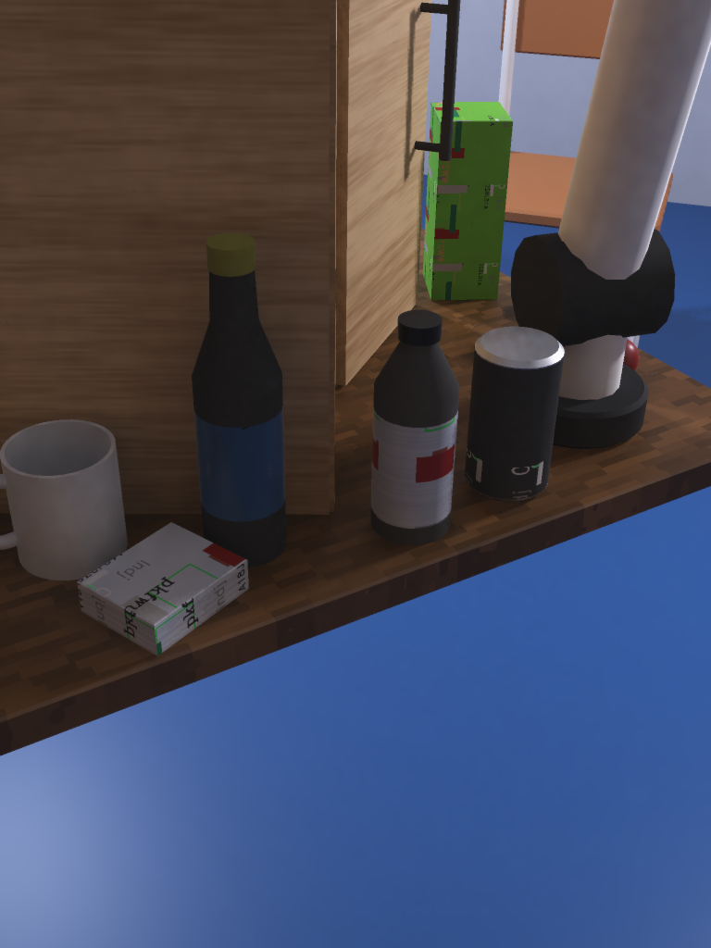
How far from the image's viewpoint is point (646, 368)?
3.470ft

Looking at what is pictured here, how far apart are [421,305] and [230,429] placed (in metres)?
0.495

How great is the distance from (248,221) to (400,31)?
1.100ft

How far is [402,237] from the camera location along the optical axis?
107.9 centimetres

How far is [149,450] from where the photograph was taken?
81.4 cm

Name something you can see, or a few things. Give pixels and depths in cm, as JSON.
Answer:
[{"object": "box", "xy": [163, 587], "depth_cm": 72.7}, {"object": "can", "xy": [513, 412], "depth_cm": 81.7}]

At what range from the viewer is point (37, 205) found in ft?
2.341

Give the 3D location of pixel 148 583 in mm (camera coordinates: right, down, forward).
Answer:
(-136, 72, 730)

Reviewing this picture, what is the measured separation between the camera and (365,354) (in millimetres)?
1047

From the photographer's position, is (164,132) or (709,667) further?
(709,667)

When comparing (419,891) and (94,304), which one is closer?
(94,304)

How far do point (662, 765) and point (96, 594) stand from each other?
1174 millimetres

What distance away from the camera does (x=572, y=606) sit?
6.431ft

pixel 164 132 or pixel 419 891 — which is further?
pixel 419 891

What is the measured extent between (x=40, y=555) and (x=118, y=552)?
0.055m

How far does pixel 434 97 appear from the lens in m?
3.849

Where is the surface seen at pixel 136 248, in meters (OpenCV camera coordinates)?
(-0.144, -0.148, 0.730)

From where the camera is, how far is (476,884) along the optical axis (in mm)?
1472
